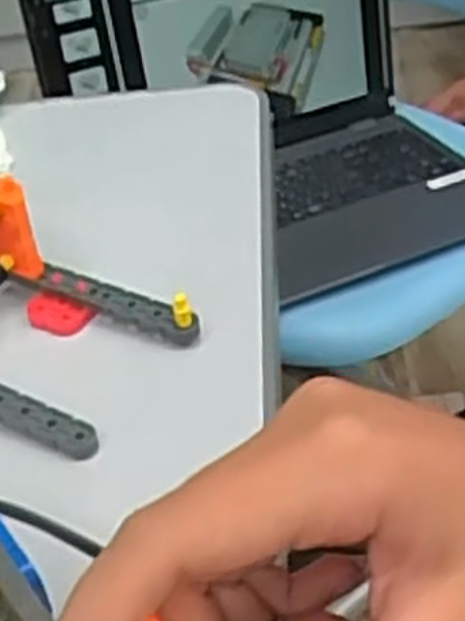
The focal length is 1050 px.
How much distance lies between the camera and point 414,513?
0.660 feet

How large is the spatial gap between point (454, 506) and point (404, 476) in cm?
1.2

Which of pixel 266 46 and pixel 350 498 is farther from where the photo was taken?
pixel 266 46

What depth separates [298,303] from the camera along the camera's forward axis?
0.838 meters

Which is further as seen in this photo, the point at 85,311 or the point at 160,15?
the point at 160,15

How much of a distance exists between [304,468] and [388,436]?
0.019 meters

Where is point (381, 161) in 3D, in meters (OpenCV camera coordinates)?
(0.142, -0.141, 0.999)

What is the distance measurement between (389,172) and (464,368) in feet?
1.225

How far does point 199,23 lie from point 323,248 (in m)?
0.247

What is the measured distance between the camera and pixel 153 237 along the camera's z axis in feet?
1.980

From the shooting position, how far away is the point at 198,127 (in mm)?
588

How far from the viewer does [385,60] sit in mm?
1074

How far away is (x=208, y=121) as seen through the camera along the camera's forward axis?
588 millimetres

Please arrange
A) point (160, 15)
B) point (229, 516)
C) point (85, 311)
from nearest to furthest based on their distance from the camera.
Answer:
point (229, 516), point (85, 311), point (160, 15)

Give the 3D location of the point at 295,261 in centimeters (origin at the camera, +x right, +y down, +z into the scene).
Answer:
(5.2, -3.9, 85.4)

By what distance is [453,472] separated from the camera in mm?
208

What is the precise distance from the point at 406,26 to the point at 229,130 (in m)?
1.458

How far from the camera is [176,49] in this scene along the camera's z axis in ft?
3.162

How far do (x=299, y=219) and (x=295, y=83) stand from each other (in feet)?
0.573

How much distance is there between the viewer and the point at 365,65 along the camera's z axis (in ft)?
3.473

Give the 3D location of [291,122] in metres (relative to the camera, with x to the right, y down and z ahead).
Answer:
(0.058, -0.182, 1.031)

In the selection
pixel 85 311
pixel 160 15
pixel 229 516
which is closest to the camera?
pixel 229 516
